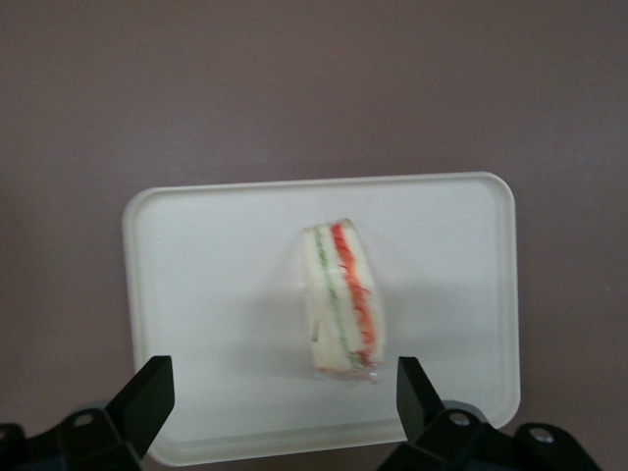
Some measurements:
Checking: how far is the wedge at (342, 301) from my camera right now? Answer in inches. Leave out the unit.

12.5

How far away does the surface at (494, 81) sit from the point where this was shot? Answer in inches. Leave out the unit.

15.3

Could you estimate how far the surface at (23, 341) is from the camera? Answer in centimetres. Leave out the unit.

35.2

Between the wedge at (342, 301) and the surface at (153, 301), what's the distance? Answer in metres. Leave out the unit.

0.181

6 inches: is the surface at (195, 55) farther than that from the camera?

yes

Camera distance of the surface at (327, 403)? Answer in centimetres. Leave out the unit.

38.0

